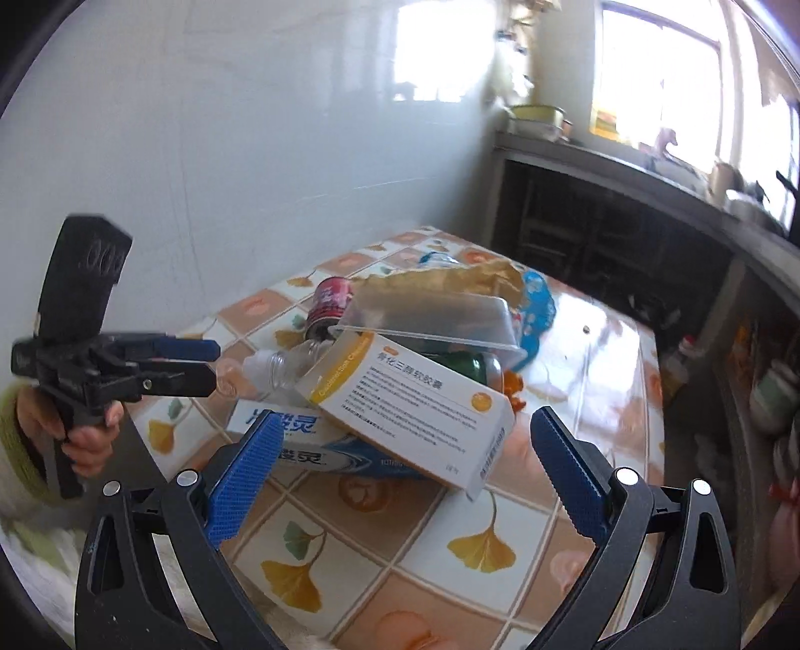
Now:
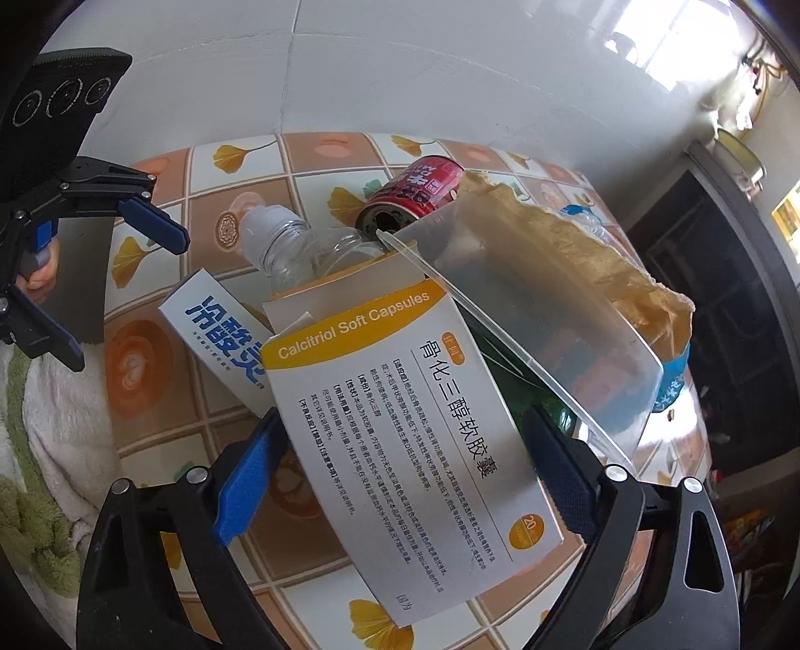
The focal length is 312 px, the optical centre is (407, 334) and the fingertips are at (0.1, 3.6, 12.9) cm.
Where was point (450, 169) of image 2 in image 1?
[339, 282]
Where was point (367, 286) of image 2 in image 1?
[338, 352]
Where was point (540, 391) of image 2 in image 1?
[440, 345]
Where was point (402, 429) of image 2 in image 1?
[390, 390]
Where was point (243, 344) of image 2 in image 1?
[291, 420]
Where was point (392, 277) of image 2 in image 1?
[347, 342]
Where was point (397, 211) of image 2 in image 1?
[326, 321]
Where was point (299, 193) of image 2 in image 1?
[256, 346]
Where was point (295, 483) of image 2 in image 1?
[363, 491]
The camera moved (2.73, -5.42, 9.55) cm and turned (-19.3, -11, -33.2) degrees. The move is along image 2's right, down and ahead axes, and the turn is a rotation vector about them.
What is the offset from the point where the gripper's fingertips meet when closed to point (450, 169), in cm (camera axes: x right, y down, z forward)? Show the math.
Same point in image 1: (339, 282)
Lens distortion: too large to triangulate
Estimated depth ~ 20.3 cm
Right of the camera ~ 3.2 cm
Down from the camera ~ -12.0 cm
From the fingertips = (right, down, depth) - fingertips = (3.2, -12.0, 20.3) - (0.1, 3.6, 12.9) = (3.1, -15.6, 7.4) cm
Would the fingertips close on that exact spot? no
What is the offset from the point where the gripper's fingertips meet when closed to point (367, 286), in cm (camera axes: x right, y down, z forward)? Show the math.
Same point in image 1: (338, 352)
Lens distortion: small
Without the rotation = (338, 352) rotated by (19.3, 11, 33.2) degrees = (426, 225)
Disparity in y = 225 - 286 = -61 px
Pixels from centre = 225 - 334 = -109 px
Depth = (focal length * move down - pixels from centre * move ahead) / disparity = (312 * (-5.42) - (-109) * 9.55) / (-61) = (-1691.04 - (-1040.95)) / (-61) = -650.09 / (-61) = 10.7 cm
Right of the camera = (x - centre x) * depth / focal length = (367 - 407) * 10.7 / 312 = -1.4 cm
Down from the camera = (y - centre y) * depth / focal length = (286 - 334) * 10.7 / 312 = -1.6 cm
From the fingertips = (right, down, depth) - fingertips = (-1.4, -1.6, 10.7) - (0.1, 3.6, 12.9) = (-1.5, -5.2, -2.2) cm
Would the fingertips close on that exact spot? no
